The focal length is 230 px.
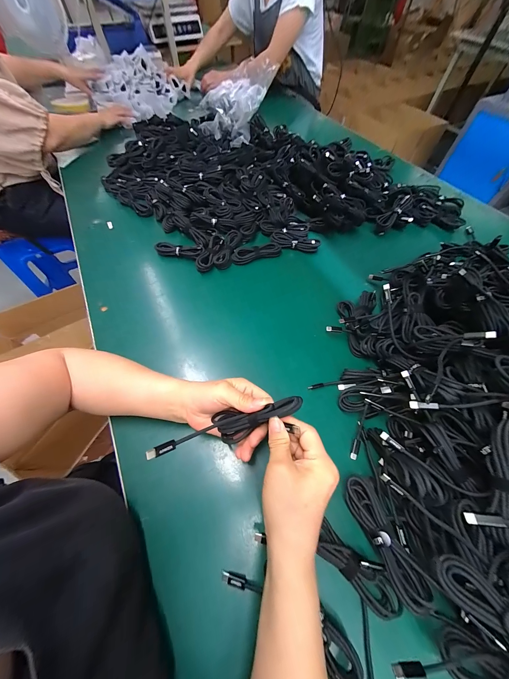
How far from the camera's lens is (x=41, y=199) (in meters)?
0.745

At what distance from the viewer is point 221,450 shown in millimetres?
318

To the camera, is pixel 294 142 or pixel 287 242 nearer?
pixel 287 242

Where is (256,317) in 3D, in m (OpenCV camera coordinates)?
(0.004, -0.066, 0.687)

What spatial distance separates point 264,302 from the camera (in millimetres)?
662

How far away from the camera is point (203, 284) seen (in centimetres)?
63.3

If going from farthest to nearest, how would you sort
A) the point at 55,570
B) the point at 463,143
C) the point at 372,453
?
the point at 463,143 > the point at 372,453 > the point at 55,570

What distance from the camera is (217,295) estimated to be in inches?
25.95

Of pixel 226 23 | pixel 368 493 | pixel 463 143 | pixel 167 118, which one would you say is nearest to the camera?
pixel 368 493

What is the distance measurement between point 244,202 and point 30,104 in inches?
24.58

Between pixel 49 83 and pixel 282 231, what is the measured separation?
1.230 metres

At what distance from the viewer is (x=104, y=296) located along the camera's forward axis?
0.609 metres

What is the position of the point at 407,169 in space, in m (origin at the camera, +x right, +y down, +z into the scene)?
(0.466, -0.520, 0.698)

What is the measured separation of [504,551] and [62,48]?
6.314 ft

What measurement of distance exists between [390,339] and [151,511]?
0.405m

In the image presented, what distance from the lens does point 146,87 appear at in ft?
3.098

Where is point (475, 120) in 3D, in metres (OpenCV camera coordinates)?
(1.467, -1.457, 1.517)

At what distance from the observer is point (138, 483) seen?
29.9 cm

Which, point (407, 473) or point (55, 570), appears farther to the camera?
point (407, 473)

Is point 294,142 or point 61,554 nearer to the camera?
point 61,554

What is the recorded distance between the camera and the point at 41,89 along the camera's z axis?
0.946 m

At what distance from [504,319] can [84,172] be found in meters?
1.100

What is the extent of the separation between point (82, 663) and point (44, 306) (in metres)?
1.086
